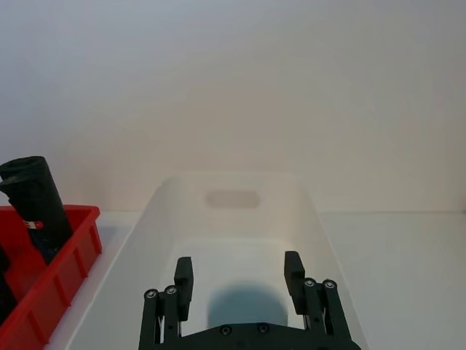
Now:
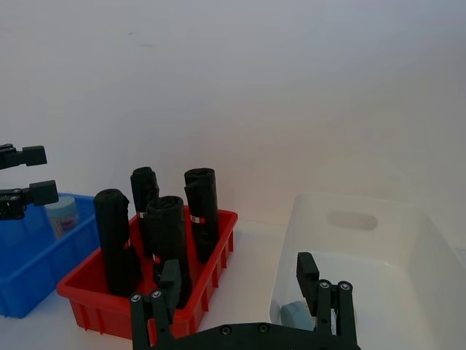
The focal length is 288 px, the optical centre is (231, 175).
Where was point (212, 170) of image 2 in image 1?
[43, 158]
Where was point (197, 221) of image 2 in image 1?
[33, 226]
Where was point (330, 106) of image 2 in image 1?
[198, 68]
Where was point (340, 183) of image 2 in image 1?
[223, 158]
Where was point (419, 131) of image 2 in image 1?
[295, 93]
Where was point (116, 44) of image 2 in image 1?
out of view
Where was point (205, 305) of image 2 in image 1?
[41, 334]
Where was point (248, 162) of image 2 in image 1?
[115, 143]
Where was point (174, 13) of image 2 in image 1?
out of view
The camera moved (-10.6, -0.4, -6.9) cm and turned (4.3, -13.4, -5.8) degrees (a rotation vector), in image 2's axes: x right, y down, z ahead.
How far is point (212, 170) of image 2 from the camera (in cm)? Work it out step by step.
Match in image 1: (43, 158)
Lens distortion: small
Without the rotation = (43, 158) rotated by (-4.3, 13.4, 5.8) degrees = (129, 167)
Parallax in x = 129 - 212 = -83 px
Pixels from centre = 129 - 231 = -102 px
Depth = (focal length * move right - pixels from centre * move ahead) / parallax = (288 * (-10.6) - (-102) * (-6.9)) / (-83) = (-3052.8 - 703.8) / (-83) = -3756.6 / (-83) = 45.3 cm
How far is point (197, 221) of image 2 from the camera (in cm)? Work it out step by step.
Match in image 1: (33, 226)
Lens distortion: small
Without the rotation = (33, 226) rotated by (-4.3, 13.4, 5.8) degrees = (113, 226)
Parallax in x = 113 - 197 = -84 px
Pixels from centre = 113 - 231 = -118 px
Depth = (focal length * move right - pixels from centre * move ahead) / parallax = (288 * (-10.6) - (-118) * (-6.9)) / (-84) = (-3052.8 - 814.2) / (-84) = -3867 / (-84) = 46.0 cm
